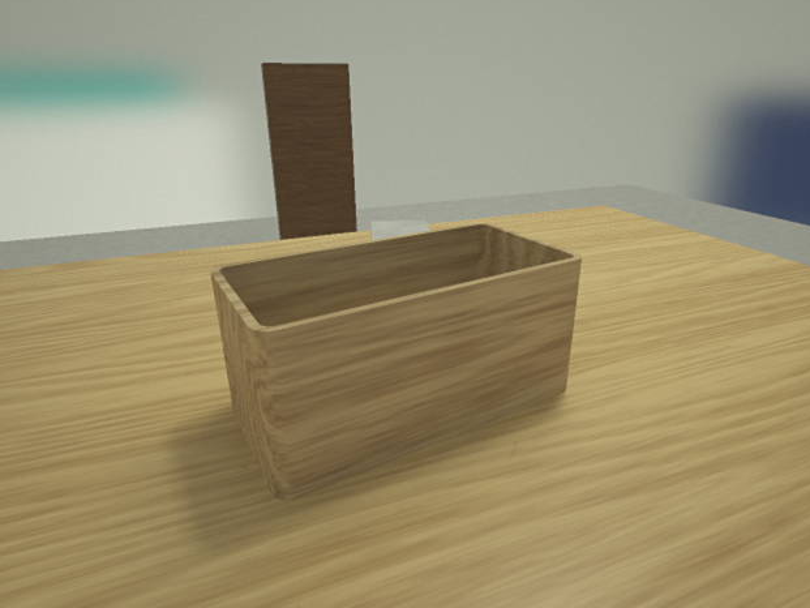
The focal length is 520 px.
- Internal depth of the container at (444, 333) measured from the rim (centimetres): 9 centimeters
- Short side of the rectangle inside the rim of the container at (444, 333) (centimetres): 9 centimeters
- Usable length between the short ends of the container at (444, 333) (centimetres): 19 centimeters
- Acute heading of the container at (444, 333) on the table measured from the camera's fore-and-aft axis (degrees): 61°
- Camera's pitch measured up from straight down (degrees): 67°
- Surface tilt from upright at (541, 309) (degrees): 0°
